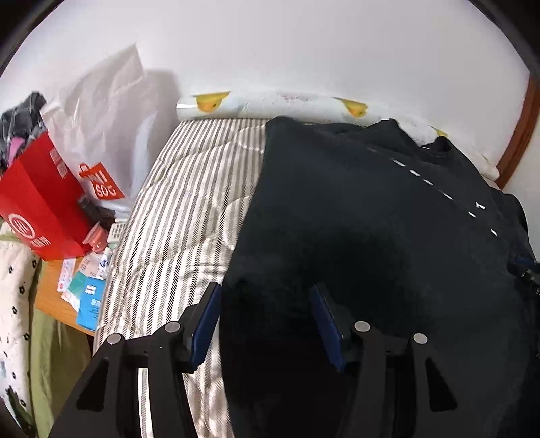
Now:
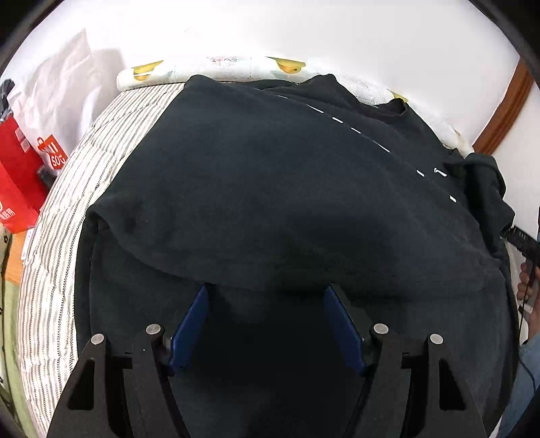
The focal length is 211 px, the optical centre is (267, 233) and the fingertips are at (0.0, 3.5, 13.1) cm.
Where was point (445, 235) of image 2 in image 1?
[482, 264]
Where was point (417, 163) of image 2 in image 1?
[464, 201]
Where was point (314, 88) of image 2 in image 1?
[381, 134]
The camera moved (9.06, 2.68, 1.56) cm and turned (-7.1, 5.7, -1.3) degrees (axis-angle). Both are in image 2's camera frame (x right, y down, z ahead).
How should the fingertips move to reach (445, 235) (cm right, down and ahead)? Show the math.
Match in image 1: (482, 264)
Lens distortion: too large to triangulate
Depth ≈ 15.9 cm
Right of the camera ≈ 18.4 cm
Down from the camera ≈ 0.2 cm
Offset = (right, down, depth) − fingertips = (18.4, 0.2, 15.9) − (0.0, 3.5, 13.1) = (18.4, -3.3, 2.8) cm
If I closed now, would that point be between the fingertips? no
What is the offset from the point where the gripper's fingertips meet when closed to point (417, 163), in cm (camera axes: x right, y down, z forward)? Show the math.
Match in image 1: (464, 201)
Lens distortion: too large to triangulate
Depth ≈ 21.0 cm
Right of the camera ≈ 19.5 cm
Down from the camera ≈ -9.1 cm
Offset = (right, down, depth) − fingertips = (19.5, -9.1, 21.0) − (0.0, 3.5, 13.1) = (19.5, -12.6, 7.9) cm
If I closed now, would that point be between the fingertips? no
